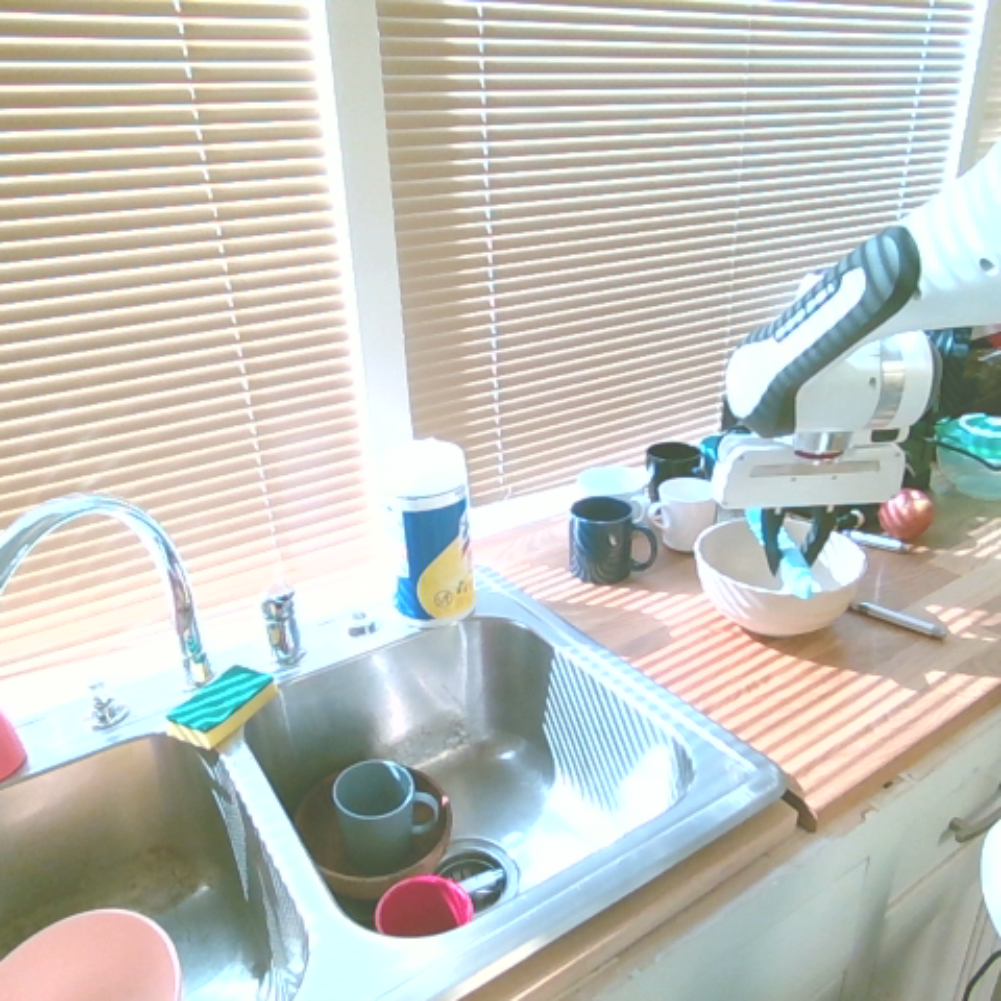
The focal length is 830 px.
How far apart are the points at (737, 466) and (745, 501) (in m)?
0.046
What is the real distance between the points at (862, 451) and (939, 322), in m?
0.314
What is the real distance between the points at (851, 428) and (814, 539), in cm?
23.4
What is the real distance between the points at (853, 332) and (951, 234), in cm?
9.0
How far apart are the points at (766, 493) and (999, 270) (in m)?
0.404
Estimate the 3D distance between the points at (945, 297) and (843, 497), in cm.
38.6
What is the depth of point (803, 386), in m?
0.678
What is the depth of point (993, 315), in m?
0.539
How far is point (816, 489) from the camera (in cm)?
88.4
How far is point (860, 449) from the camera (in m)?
0.851
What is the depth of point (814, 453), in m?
0.852
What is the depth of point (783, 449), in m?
0.861
